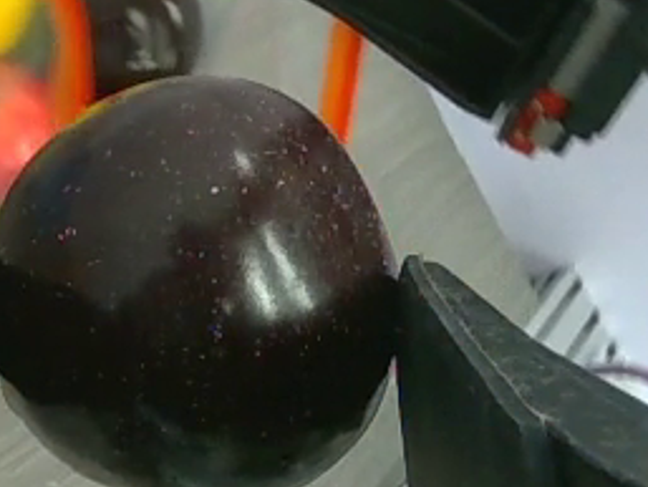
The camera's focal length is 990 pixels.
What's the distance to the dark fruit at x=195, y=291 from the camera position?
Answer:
5.0 inches
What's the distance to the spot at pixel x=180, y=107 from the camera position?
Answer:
5.4 inches
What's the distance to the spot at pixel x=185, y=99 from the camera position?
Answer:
5.5 inches
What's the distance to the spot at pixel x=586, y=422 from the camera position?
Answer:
3.6 inches
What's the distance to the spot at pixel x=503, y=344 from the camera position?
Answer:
4.4 inches
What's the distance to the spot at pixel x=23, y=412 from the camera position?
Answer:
5.4 inches
